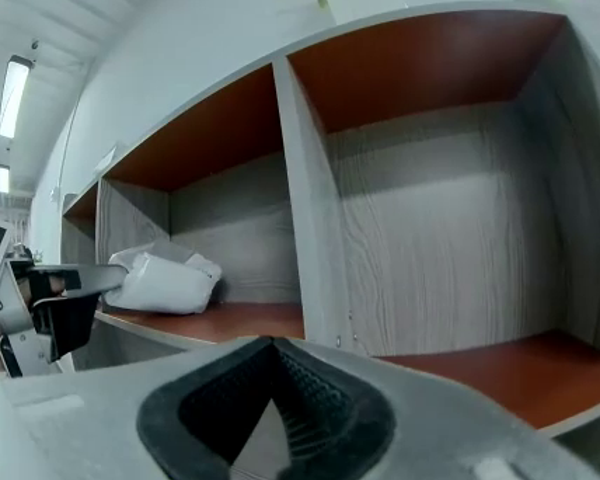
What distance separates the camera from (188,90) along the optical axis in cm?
35.3

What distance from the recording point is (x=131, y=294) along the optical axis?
0.182 m

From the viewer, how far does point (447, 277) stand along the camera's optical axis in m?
0.196

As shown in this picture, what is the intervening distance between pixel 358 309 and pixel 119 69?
3.943 ft

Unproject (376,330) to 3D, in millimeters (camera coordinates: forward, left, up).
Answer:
(219, -85, -99)

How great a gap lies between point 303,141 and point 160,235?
320 mm

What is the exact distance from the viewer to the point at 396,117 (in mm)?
215

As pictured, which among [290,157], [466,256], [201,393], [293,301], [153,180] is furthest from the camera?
[153,180]

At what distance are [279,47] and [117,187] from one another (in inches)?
13.73

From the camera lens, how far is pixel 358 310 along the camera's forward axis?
22.6 cm

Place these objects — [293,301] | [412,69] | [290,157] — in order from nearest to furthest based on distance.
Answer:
1. [290,157]
2. [412,69]
3. [293,301]

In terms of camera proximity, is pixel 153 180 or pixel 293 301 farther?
pixel 153 180

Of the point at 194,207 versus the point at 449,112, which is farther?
the point at 194,207

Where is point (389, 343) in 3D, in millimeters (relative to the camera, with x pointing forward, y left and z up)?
(213, -99, -112)

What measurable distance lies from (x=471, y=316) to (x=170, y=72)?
740 millimetres

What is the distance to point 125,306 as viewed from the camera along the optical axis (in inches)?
7.24

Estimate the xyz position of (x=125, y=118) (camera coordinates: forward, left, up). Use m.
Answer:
(0.464, 0.521, 0.371)

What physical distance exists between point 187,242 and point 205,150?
164 millimetres

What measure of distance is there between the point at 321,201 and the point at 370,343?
6.79 inches

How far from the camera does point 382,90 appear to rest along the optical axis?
6.73 inches

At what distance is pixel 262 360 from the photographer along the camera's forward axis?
0.311ft

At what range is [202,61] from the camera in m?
0.345

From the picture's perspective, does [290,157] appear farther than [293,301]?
No
